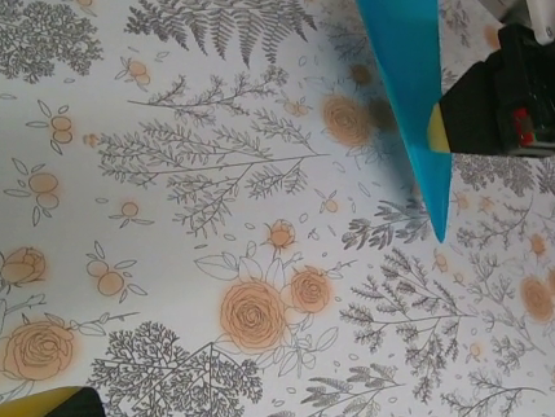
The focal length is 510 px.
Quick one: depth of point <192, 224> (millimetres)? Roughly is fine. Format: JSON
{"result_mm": 294}
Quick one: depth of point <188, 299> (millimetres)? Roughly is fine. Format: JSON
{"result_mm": 275}
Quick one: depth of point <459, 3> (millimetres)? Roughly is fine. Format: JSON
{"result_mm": 546}
